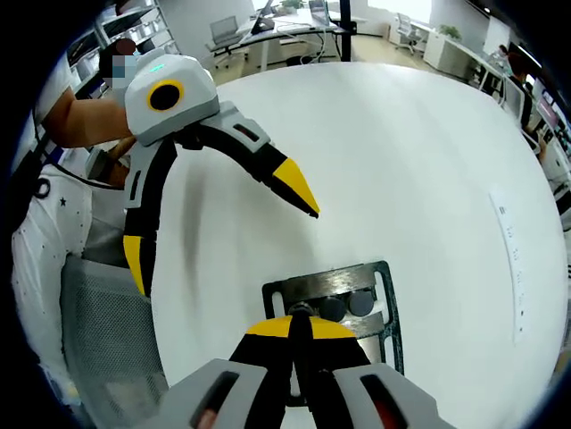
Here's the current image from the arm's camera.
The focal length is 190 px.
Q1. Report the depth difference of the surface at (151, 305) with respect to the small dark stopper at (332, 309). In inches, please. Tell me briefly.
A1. About 3.4 in further away.

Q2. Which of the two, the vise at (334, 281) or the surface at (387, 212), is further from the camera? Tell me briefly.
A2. The surface at (387, 212), I'd say.

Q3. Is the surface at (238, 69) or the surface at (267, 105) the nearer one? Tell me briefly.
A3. The surface at (267, 105) is closer.

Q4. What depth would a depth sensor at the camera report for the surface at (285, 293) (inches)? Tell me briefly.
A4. I'd estimate 6.1 in.

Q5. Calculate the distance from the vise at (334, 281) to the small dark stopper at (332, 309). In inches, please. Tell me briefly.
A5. They're about 1.2 in apart.

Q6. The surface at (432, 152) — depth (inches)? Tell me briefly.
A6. About 9.3 in from the camera.

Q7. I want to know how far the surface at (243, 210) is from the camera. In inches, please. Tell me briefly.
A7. I'd say 9.3 in.

